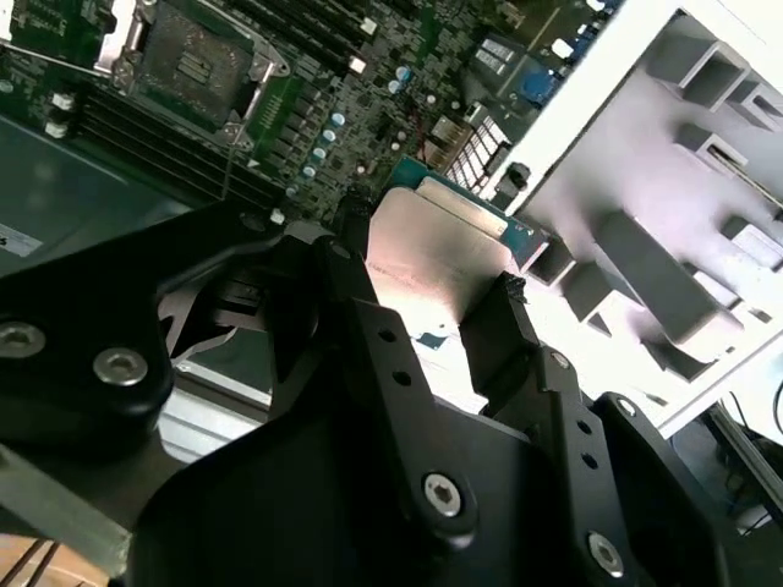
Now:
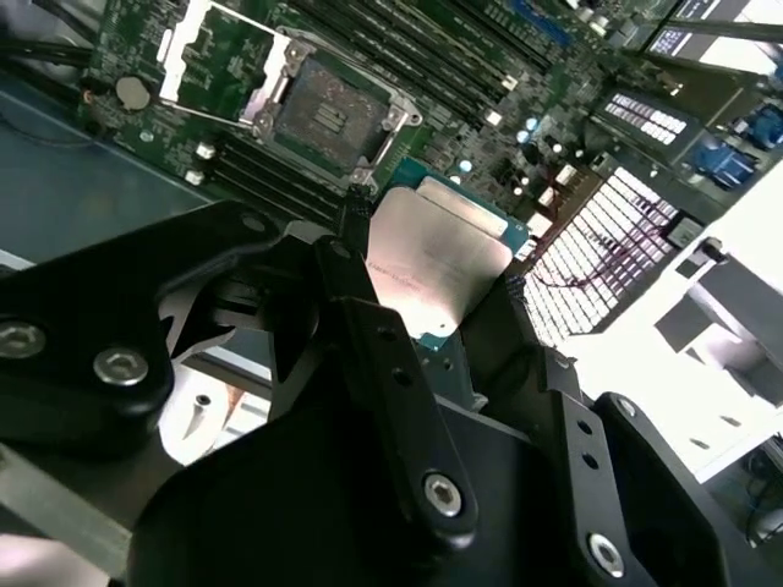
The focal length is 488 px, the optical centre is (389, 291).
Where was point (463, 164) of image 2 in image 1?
[335, 117]
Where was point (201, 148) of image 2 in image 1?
[56, 98]
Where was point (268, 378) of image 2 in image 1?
hidden
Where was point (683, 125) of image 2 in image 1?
[514, 54]
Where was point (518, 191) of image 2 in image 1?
[395, 146]
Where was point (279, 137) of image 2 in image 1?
[144, 88]
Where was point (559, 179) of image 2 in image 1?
[435, 132]
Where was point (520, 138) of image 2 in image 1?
[392, 89]
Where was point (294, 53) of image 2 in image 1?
out of view
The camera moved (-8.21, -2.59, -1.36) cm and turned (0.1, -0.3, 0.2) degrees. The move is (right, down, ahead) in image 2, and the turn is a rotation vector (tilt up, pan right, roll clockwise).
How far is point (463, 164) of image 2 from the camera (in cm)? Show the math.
In image 1: (335, 117)
Lens distortion: small
Corrected for the turn = (335, 117) rotated by (-0.1, 0.3, -0.2) degrees = (337, 118)
Disparity in x = 337 − 463 = -126 px
Pixels from centre = 337 − 389 = -52 px
Depth = (focal length × move right − pixels from centre × move ahead) ÷ disparity = (488 × (-8.21) − (-52) × (-1.36)) ÷ (-126) = (-4006.48 − 70.72) ÷ (-126) = -4077.2 ÷ (-126) = 32.4 cm
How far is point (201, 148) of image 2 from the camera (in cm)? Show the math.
In image 1: (56, 98)
Lens distortion: small
Corrected for the turn = (56, 98) rotated by (-0.1, 0.3, -0.2) degrees = (59, 101)
Disparity in x = 59 − 201 = -142 px
Pixels from centre = 59 − 389 = -330 px
Depth = (focal length × move right − pixels from centre × move ahead) ÷ disparity = (488 × (-8.21) − (-330) × (-1.36)) ÷ (-142) = (-4006.48 − 448.8) ÷ (-142) = -4455.28 ÷ (-142) = 31.4 cm
